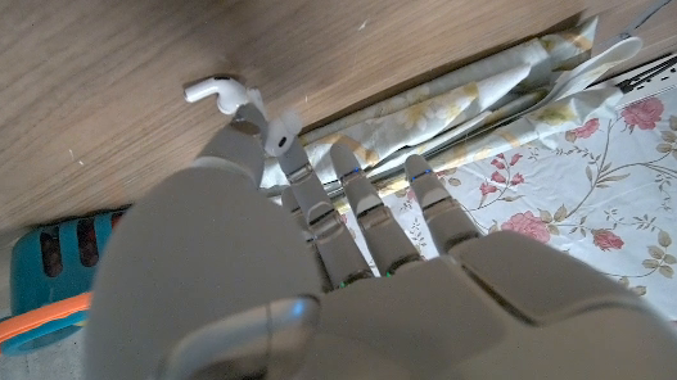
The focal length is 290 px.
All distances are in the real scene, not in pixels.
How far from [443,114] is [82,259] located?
331 millimetres

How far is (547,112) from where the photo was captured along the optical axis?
0.743 feet

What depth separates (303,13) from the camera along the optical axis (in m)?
0.133

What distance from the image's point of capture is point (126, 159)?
0.641ft

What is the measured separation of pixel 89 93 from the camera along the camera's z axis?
0.128 m

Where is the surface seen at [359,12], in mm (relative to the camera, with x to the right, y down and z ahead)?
(10, -80, 146)

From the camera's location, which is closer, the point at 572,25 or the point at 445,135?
the point at 445,135

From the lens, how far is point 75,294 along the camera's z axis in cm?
22.9

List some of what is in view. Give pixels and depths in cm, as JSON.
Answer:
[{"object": "white AirPod", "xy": [212, 91], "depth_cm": 15.1}, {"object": "folded floral cloth", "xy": [469, 91], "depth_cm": 22.3}, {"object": "teal basket", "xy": [45, 290], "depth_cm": 22.5}]

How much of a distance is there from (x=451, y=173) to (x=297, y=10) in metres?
0.542

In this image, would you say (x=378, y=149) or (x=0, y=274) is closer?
(x=378, y=149)

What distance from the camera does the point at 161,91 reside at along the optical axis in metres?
0.145

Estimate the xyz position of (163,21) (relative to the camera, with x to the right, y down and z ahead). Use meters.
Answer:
(-0.068, -0.060, 0.109)

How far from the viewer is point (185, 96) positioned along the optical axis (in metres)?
0.149

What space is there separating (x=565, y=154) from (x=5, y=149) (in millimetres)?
729

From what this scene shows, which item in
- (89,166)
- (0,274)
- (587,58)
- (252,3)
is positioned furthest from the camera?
(0,274)

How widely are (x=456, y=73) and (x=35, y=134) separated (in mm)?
278

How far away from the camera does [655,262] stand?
51.3 centimetres
